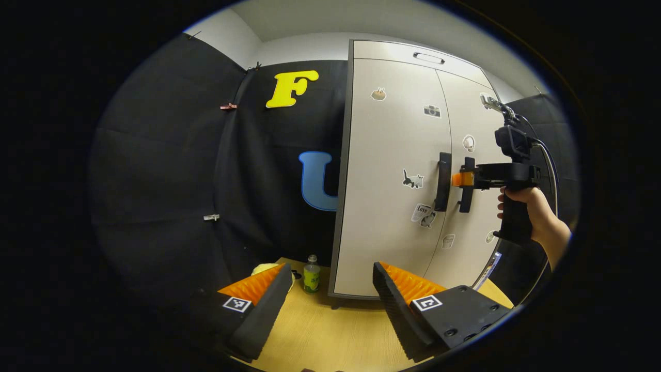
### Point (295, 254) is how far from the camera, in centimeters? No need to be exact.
85 centimeters.

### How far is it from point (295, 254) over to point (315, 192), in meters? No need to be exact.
0.43 meters.

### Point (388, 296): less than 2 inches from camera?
No.

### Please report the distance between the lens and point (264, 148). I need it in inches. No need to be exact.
31 inches.

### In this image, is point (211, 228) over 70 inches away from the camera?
No.

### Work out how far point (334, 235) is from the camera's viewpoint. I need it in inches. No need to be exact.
15 inches.

